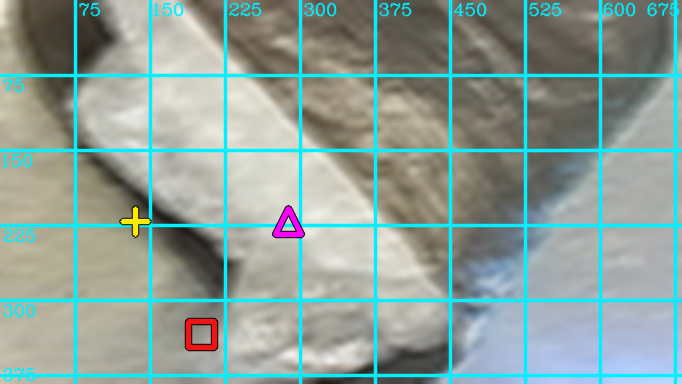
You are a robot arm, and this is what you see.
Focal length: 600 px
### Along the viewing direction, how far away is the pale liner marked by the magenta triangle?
23cm.

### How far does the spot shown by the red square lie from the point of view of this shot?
42cm.

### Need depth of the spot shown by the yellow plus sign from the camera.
41cm.

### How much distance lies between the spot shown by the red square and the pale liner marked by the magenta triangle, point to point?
22cm.

